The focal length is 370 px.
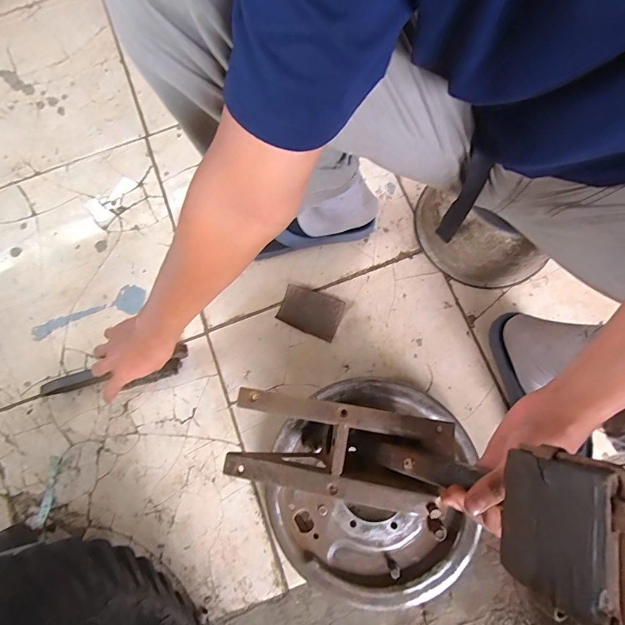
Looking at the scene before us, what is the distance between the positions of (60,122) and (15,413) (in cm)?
54.8

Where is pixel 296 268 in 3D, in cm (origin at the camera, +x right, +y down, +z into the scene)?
(-2.8, -7.6, 63.8)

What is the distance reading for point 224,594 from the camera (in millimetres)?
543

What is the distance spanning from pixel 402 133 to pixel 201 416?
491 mm

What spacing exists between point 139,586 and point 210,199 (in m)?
0.397

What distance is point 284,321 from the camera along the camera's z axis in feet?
2.030

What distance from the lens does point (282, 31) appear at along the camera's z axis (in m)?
0.186

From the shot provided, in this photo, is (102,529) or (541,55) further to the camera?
(102,529)

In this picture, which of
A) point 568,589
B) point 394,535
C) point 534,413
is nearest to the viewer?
point 568,589

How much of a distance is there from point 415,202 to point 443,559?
0.560 m

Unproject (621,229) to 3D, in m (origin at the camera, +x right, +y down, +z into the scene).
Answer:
(0.282, -0.076, 0.341)

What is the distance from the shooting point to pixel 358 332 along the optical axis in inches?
24.22

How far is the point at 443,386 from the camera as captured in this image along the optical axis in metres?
0.592

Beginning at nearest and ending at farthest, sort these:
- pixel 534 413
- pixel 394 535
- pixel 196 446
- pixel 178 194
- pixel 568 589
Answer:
pixel 568 589 < pixel 534 413 < pixel 394 535 < pixel 196 446 < pixel 178 194

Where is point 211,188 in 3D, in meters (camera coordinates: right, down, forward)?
(-0.074, -0.091, 0.274)

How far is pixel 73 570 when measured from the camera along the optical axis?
316 mm

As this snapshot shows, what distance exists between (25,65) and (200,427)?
794mm

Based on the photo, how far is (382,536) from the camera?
0.530m

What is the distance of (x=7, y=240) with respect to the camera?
2.179 feet

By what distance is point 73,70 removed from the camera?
0.754 m

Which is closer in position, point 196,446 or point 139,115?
point 196,446

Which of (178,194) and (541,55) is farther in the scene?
(178,194)

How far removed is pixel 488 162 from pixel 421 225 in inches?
10.03
